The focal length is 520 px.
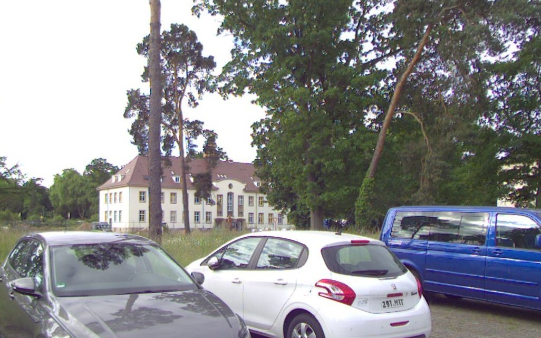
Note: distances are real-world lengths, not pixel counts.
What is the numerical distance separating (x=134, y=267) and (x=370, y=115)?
41453 millimetres

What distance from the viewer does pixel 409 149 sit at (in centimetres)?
3939

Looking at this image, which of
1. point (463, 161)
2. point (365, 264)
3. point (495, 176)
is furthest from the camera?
point (463, 161)

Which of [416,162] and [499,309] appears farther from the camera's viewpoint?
[416,162]

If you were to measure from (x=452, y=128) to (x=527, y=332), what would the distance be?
3108 cm

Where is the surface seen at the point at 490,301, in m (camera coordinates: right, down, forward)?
(4.31, 2.56, 10.84)

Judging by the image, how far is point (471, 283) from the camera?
9976mm

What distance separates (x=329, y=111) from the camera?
147ft

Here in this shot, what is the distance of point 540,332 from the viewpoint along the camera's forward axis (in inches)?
324

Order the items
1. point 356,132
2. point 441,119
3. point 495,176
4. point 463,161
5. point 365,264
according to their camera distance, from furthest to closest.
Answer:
point 463,161
point 495,176
point 356,132
point 441,119
point 365,264

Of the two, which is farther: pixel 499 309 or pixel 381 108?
pixel 381 108

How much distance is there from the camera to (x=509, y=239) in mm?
10543

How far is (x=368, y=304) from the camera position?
224 inches

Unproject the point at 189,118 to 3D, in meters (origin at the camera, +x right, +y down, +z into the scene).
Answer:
(-8.71, -5.13, 54.77)

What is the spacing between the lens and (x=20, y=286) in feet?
13.6

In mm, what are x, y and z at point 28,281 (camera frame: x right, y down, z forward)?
(-2064, 913, 4144)

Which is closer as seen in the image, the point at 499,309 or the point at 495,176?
the point at 499,309

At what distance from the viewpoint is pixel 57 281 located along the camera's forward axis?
4236 millimetres

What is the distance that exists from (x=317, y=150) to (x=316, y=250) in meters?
35.7

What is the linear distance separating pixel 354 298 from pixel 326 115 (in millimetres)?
36596

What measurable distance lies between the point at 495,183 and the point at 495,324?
48992 millimetres

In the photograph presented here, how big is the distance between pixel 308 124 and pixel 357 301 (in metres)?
36.1

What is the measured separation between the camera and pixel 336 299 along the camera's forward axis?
5.53m
